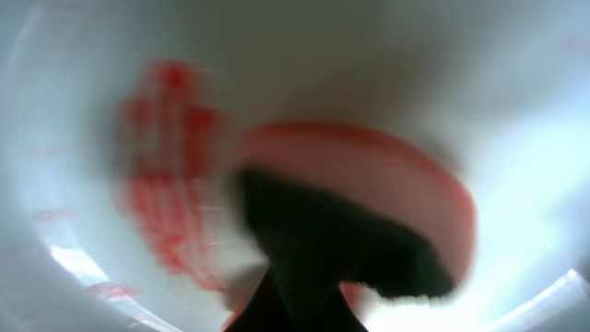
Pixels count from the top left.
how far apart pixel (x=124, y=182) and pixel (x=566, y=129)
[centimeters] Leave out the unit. 10.9
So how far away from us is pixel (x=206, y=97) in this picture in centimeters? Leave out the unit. 6.8
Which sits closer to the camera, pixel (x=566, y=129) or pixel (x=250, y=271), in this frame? pixel (x=566, y=129)
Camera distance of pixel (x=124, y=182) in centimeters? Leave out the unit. 8.2
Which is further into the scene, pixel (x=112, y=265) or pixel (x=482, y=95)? pixel (x=112, y=265)
